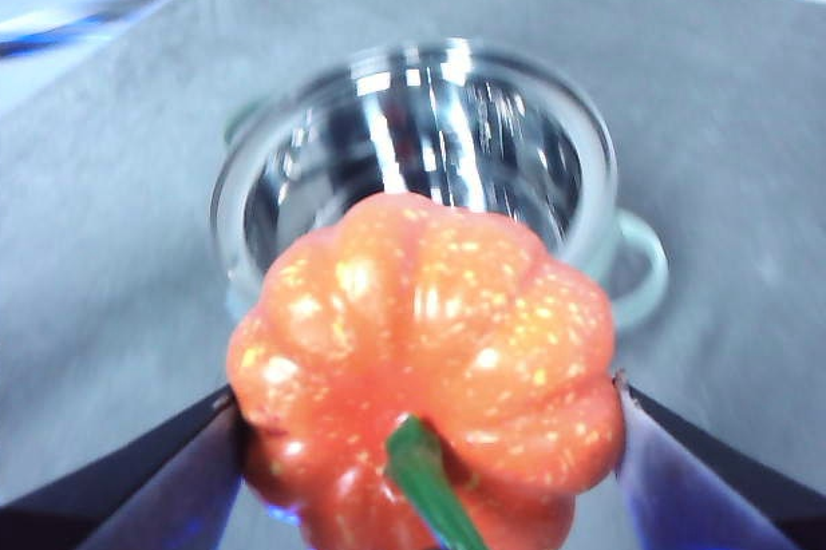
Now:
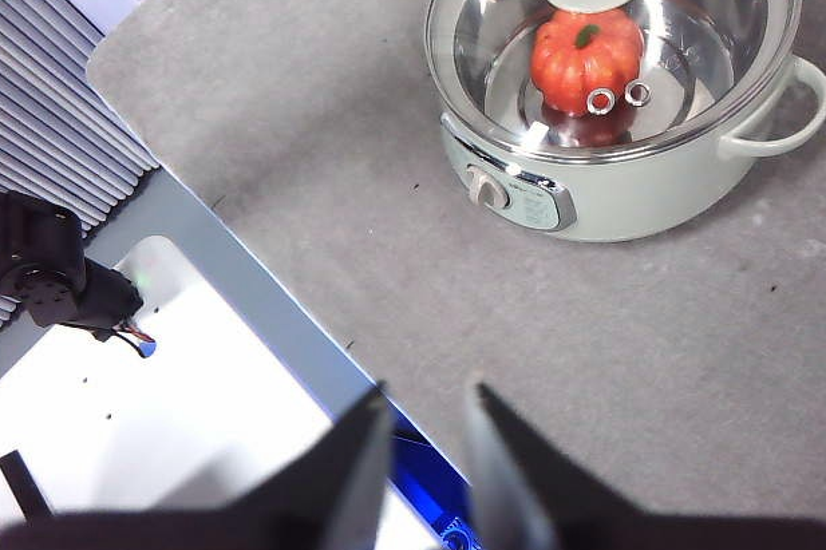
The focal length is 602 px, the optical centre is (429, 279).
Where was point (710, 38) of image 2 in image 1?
[531, 201]
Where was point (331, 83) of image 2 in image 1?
[123, 261]
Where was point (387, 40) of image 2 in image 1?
[195, 213]
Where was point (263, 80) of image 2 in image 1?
[39, 261]
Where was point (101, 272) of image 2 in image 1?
out of view
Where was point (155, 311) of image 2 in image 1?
out of view
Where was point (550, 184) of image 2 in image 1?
hidden
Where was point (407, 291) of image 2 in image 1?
hidden
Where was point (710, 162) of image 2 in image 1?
hidden
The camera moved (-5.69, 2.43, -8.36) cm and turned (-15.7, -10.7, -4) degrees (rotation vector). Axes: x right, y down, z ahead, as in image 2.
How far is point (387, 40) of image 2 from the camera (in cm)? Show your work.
In image 1: (195, 213)
Lens distortion: small
Corrected for the turn = (195, 213) rotated by (15.7, 10.7, 4) degrees = (317, 31)
Shift in x = 317 − 387 = -70 px
Pixels from centre = 317 − 429 = -112 px
Depth = (focal length × move right − pixels from centre × move ahead) / shift = (602 × (-5.69) − (-112) × (-8.36)) / (-70) = (-3425.38 − 936.32) / (-70) = -4361.7 / (-70) = 62.3 cm
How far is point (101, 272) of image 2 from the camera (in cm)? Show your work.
In image 1: out of view, so can't triangulate
Estimated depth ≈ 55.5 cm
